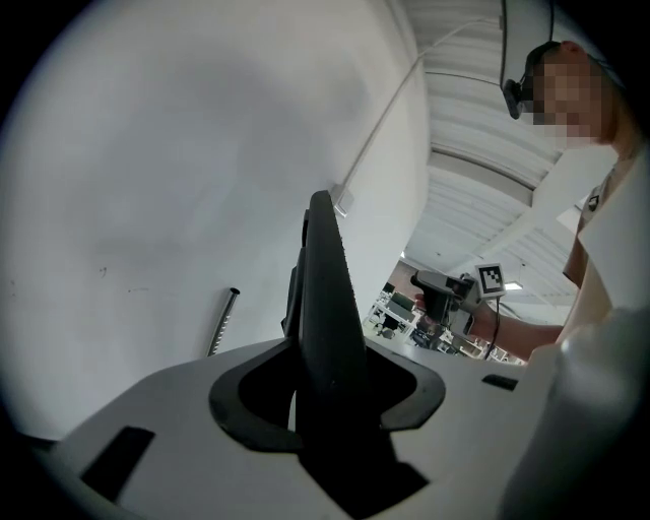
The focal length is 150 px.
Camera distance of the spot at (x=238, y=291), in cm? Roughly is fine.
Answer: 38 cm
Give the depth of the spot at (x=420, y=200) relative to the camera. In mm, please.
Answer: 1650 mm
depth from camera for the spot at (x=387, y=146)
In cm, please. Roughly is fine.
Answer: 60 cm
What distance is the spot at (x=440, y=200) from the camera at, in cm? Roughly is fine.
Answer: 185 cm
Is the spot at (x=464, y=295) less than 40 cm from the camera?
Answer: Yes
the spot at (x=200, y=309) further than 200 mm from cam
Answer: Yes
